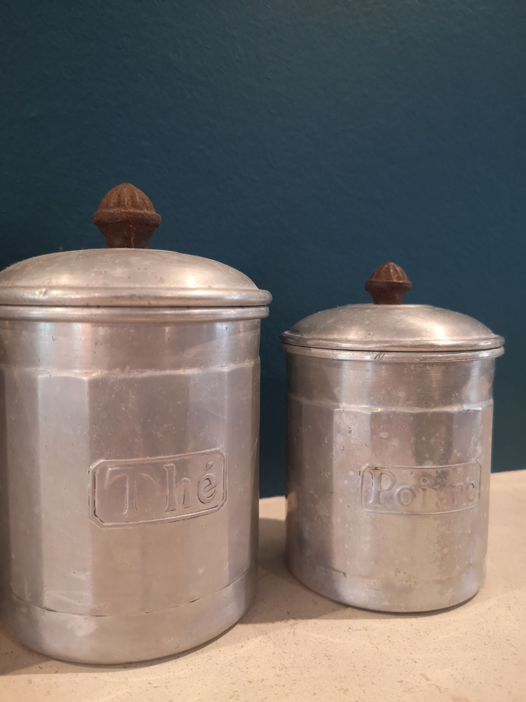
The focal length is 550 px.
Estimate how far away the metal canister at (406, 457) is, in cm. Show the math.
Edge pixels: (390, 262), (390, 611)
Physical span ≈ 14.5 cm
Span in the image = 611 - 262 = 349 px
Distance = focal length × physical span / span in the image = 550 × 14.5 / 349 = 22.9 cm
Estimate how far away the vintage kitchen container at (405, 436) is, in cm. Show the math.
Edge pixels: (396, 264), (367, 609)
Physical span ≈ 14.4 cm
Span in the image = √((396 - 367)² + (609 - 264)²) = 346 px
Distance = focal length × physical span / span in the image = 550 × 14.4 / 346 = 22.9 cm
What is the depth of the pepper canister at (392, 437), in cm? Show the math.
Edge pixels: (390, 263), (390, 611)
Physical span ≈ 14.4 cm
Span in the image = 611 - 263 = 348 px
Distance = focal length × physical span / span in the image = 550 × 14.4 / 348 = 22.8 cm
